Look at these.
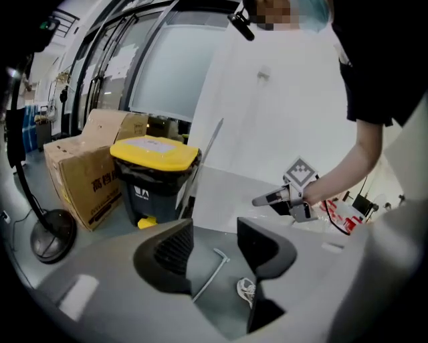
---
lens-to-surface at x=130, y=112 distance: 0.510 metres
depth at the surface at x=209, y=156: 0.702 metres
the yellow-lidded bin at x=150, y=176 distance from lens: 0.337 metres
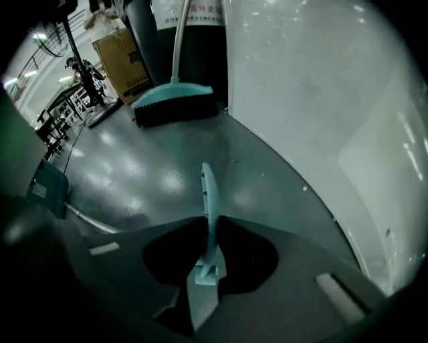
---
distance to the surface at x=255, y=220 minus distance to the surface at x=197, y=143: -0.089 metres
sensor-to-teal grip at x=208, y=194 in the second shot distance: 0.101 metres
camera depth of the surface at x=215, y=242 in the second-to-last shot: 0.623 metres
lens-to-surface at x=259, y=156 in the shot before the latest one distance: 0.706 metres
